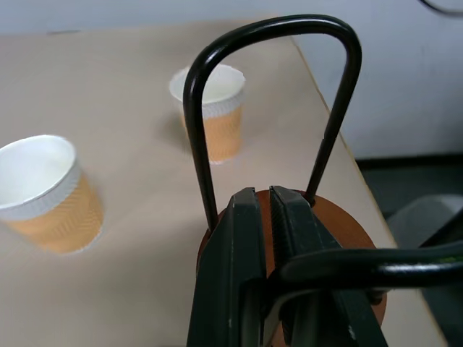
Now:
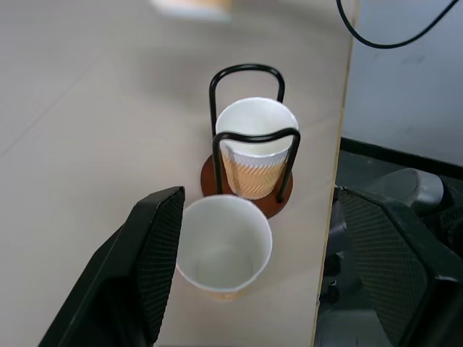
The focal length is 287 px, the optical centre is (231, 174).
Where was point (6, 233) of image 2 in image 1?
out of view
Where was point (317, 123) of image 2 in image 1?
[330, 178]
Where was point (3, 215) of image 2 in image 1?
out of view
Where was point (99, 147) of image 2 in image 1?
[32, 328]
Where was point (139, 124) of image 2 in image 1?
[91, 261]
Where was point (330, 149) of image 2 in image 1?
[364, 207]
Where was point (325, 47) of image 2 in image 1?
[287, 86]
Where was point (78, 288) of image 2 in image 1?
on the gripper
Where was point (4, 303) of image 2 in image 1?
out of view
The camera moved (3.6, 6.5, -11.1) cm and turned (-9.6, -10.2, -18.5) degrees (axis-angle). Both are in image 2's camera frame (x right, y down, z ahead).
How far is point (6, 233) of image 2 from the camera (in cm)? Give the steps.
Same point in image 1: out of view, so can't triangulate
Depth: about 29.8 cm
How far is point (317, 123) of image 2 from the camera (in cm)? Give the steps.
Same point in image 1: (330, 178)
Lens distortion: small
Without the rotation = (330, 178) rotated by (9.6, 10.2, 18.5) degrees = (392, 171)
Shift in x = 392 - 317 = 75 px
Pixels from centre = 392 - 231 = 161 px
Depth = (focal length * move right - pixels from centre * move ahead) / shift = (287 * 3.6 - 161 * (-11.1)) / 75 = (1033.2 - (-1787.1)) / 75 = 2820.3 / 75 = 37.6 cm
